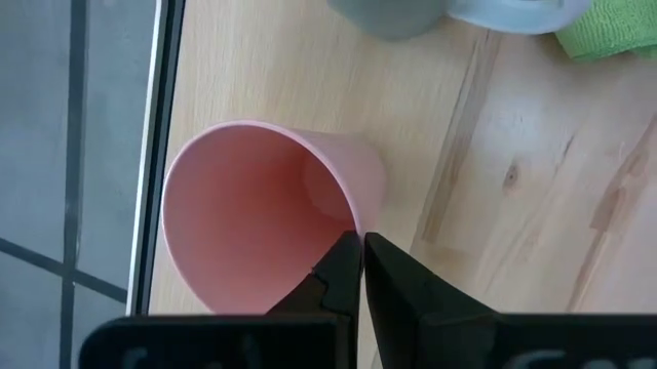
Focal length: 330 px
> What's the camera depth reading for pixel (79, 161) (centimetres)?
That's 147 centimetres.
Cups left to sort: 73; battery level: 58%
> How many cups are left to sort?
There are 73 cups left to sort.
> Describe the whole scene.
A black gripper is at the rim of a pink cup lying on its side on a light wooden surface. Near the top edge are a greyish object, a pale translucent one and a piece of green cloth. To the left, beyond the edge of the surface, is a grey tiled area with dark lines.
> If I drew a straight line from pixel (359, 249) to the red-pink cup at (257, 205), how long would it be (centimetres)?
The distance is about 9 centimetres.
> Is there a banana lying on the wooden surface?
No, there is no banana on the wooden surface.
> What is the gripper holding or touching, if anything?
The rim of a pink cup
